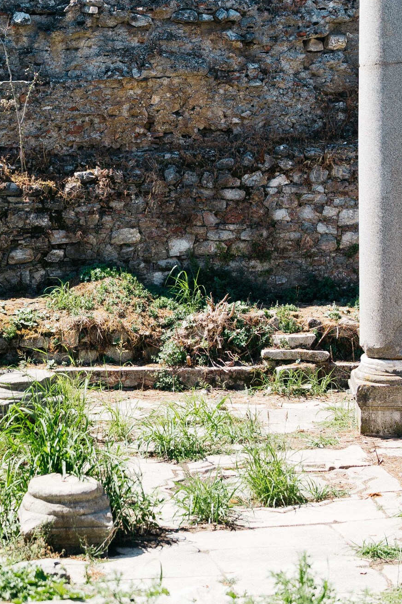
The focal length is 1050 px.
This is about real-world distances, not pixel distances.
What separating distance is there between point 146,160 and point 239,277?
1.77 metres

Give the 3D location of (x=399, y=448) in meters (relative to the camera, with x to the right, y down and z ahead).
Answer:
(1.57, 1.14, 8.48)

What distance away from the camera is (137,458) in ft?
27.1

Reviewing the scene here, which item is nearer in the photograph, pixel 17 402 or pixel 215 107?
pixel 17 402

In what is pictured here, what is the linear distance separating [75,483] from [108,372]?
4.48 m

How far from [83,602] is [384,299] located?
171 inches

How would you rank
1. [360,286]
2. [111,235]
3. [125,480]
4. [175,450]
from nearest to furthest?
[125,480] < [175,450] < [360,286] < [111,235]

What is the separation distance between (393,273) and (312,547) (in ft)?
9.60

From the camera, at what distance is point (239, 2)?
1265cm

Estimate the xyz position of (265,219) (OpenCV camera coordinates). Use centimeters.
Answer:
(76, -97, 1229)

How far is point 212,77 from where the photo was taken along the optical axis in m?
12.7

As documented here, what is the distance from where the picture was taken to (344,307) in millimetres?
11694

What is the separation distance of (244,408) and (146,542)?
3.60 meters

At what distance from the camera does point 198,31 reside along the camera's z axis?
12679 millimetres

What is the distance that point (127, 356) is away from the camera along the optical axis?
11.0 m

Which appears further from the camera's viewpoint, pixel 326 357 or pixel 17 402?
pixel 326 357

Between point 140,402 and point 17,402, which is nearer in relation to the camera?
point 17,402

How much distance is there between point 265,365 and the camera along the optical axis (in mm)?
10926

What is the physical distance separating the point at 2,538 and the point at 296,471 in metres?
2.47

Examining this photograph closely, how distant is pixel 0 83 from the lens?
12.3 m

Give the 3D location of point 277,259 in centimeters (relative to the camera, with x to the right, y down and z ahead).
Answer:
(90, -50, 1233)

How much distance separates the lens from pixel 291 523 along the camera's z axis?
692 cm

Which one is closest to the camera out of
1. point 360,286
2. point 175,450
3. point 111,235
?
point 175,450
